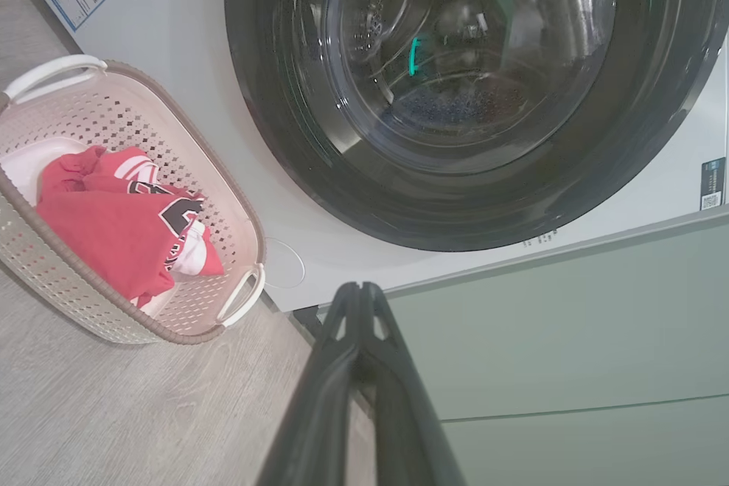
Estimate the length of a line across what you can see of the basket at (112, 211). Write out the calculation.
True size ≈ 26.1 cm
Endpoints: (28, 284), (200, 136)
Apparent size = √((200 − 28)² + (284 − 136)²) = 227 px
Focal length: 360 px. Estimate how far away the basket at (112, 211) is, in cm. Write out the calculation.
Depth = focal length × true size ÷ apparent size = 360 × 26.1 ÷ 227 = 41.4 cm
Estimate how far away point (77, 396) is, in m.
0.408
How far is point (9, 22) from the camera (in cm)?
42.7
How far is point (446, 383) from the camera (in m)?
0.794
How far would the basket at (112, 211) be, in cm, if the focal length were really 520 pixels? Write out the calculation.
Depth = focal length × true size ÷ apparent size = 520 × 26.1 ÷ 227 = 59.8 cm
